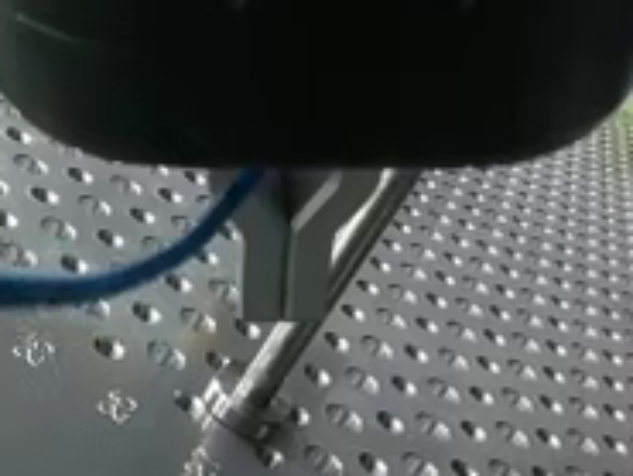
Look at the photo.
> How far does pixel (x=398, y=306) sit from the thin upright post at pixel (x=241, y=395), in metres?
0.098 metres
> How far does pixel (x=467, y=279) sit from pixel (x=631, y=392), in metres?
0.061 metres
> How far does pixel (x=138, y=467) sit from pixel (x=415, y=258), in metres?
0.171 metres
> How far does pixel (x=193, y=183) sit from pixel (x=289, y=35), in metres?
0.225 metres
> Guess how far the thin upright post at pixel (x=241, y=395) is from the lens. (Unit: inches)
8.5 inches
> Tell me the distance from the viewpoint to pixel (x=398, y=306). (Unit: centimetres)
30.4 centimetres
